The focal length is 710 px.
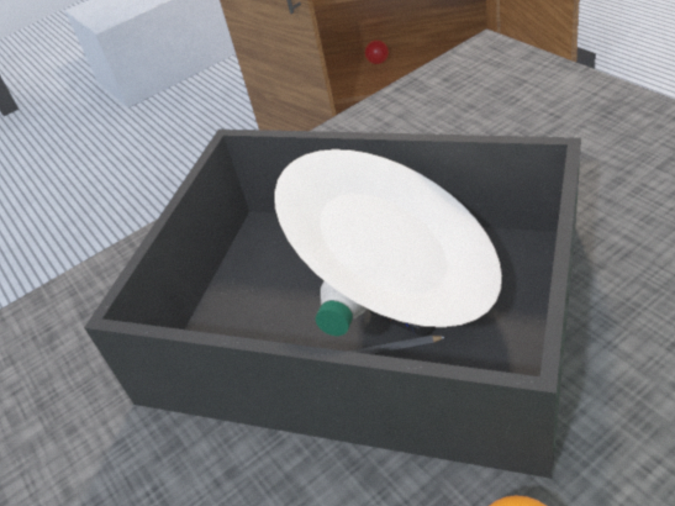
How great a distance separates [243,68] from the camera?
2.05 metres

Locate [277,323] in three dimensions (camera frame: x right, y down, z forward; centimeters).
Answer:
(-6.4, 7.5, 75.2)

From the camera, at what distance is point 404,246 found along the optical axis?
2.196 ft

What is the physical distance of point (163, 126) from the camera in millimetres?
2845

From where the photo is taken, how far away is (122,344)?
0.63m

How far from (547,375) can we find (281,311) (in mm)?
328

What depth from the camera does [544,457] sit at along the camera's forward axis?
563 mm

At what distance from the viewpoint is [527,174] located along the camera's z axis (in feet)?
2.40

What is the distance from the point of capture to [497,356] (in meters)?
0.67

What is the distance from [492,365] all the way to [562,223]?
147mm

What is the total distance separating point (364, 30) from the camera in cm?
226.7

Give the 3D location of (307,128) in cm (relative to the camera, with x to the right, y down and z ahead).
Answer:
(-8.3, -34.9, 200.5)

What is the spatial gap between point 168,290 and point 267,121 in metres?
1.47

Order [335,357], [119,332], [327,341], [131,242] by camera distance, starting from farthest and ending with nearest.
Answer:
1. [131,242]
2. [327,341]
3. [119,332]
4. [335,357]

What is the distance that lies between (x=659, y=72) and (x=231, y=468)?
93.64 inches

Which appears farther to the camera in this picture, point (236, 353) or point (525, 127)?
point (525, 127)

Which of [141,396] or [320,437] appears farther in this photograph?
[141,396]
